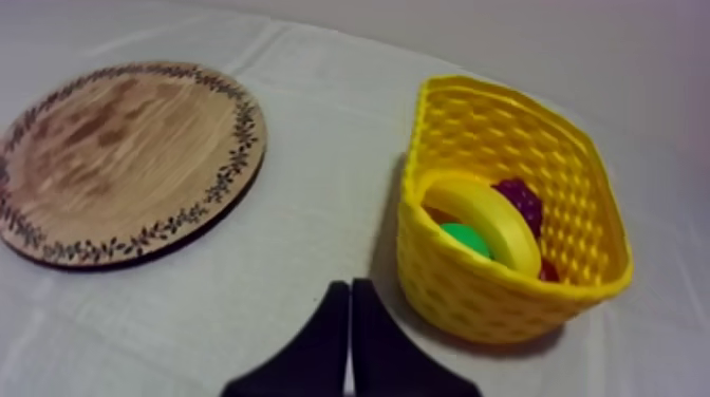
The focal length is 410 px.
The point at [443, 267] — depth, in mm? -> About 238 mm
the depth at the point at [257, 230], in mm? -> About 322 mm
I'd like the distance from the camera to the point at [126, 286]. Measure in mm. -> About 258 mm
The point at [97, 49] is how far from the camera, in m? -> About 0.463 m
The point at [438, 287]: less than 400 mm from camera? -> Yes
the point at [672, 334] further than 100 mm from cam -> Yes
